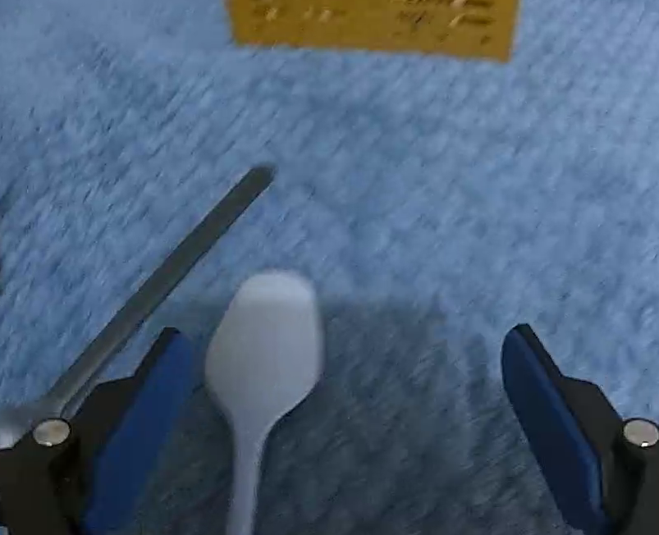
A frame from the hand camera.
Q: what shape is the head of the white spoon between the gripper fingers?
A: it's a rounded oval that narrows toward the handle.
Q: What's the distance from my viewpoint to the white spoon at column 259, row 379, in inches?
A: 5.6 in
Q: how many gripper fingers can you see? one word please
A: two
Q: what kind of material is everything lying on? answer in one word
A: fabric
